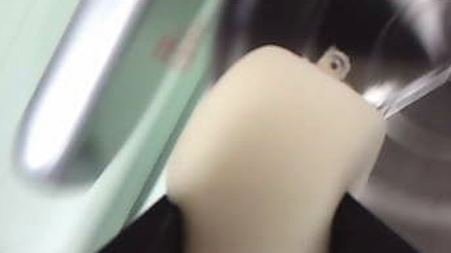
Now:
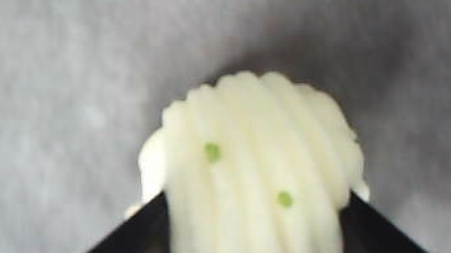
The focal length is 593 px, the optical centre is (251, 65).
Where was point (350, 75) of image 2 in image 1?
out of view
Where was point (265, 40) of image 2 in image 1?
out of view
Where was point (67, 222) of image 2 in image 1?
out of view
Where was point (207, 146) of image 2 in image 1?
out of view
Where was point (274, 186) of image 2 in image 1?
out of view
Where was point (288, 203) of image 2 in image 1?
out of view
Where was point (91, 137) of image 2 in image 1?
out of view
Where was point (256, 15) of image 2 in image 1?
out of view
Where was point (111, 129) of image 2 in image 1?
out of view
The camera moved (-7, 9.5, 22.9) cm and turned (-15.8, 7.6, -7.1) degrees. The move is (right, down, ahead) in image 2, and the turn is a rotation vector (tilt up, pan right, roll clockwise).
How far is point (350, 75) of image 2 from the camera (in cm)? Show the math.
Match in image 1: out of view, so can't triangulate
Estimated depth ≈ 13.0 cm
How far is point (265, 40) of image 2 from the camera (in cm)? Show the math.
Match in image 1: out of view, so can't triangulate
Estimated depth ≈ 13.0 cm
